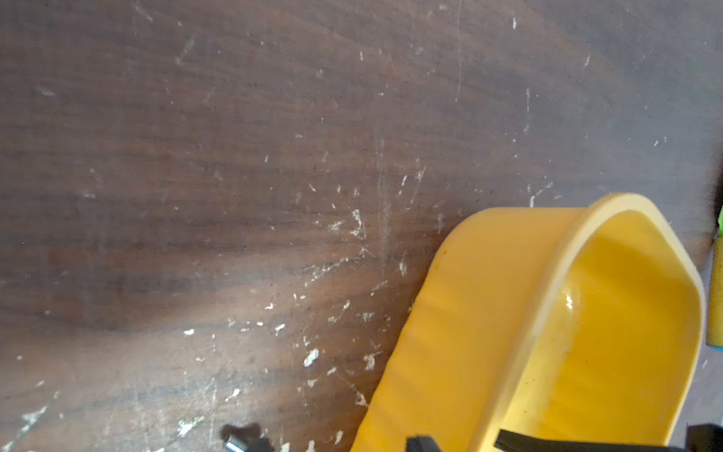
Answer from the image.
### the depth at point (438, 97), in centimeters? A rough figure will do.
About 17 cm

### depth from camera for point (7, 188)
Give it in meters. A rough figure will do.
About 0.09 m

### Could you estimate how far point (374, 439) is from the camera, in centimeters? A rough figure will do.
About 15 cm

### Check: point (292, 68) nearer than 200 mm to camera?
Yes

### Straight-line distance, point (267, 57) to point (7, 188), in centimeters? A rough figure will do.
About 8 cm

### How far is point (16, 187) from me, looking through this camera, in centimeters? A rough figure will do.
About 9 cm

